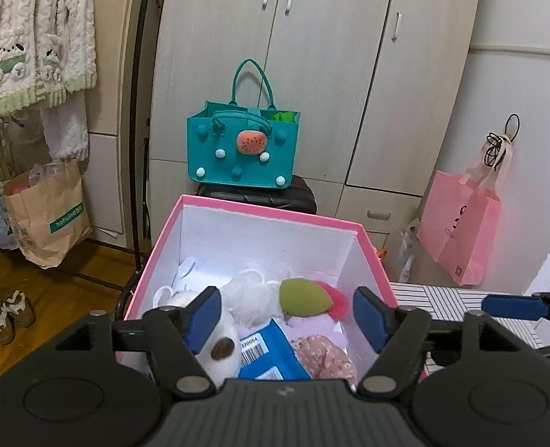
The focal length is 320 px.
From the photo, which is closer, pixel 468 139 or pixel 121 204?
pixel 468 139

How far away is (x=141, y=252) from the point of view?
1156mm

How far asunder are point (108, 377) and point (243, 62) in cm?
92.7

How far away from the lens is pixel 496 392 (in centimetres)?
4.6

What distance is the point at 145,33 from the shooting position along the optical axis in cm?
86.6

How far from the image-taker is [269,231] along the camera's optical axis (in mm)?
348

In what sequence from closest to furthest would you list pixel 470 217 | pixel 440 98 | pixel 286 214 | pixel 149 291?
1. pixel 149 291
2. pixel 286 214
3. pixel 470 217
4. pixel 440 98

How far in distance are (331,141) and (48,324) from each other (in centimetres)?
122.2

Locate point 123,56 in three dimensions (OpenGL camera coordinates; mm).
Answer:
(-546, 590, -923)

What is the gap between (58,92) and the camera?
77.3 centimetres

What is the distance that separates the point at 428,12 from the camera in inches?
31.31

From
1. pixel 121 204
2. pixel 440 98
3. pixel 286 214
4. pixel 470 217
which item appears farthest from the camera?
pixel 121 204

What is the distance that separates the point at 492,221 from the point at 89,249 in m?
1.554

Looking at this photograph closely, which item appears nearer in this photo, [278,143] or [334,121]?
[278,143]

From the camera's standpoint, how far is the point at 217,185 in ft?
2.936

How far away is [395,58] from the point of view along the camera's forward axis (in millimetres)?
888

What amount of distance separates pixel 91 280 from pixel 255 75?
3.059ft

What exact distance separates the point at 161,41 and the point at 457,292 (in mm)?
1009

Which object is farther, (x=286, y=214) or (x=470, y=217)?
(x=470, y=217)

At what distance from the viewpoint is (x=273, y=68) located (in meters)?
0.897

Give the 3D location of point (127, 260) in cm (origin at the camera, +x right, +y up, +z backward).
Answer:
(-65.1, -16.3, -129.2)

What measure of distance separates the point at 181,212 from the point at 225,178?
1.884 feet

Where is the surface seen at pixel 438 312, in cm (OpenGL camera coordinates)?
(23.7, -13.1, -40.4)
